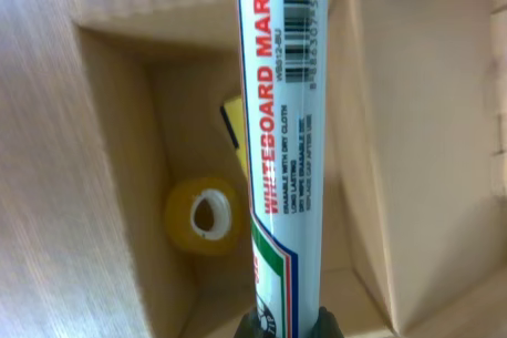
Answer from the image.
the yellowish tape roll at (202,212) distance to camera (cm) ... 26.3
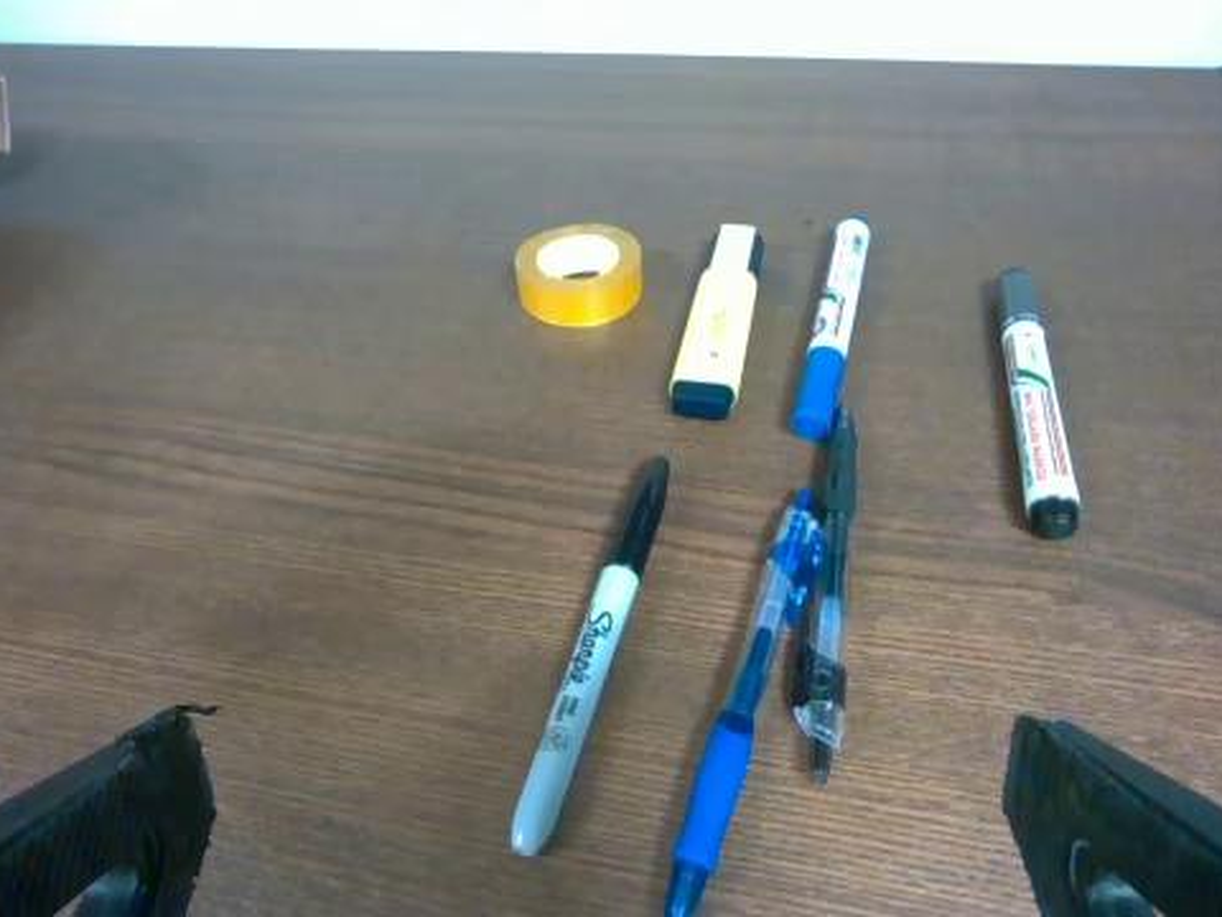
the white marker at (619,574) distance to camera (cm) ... 25.7
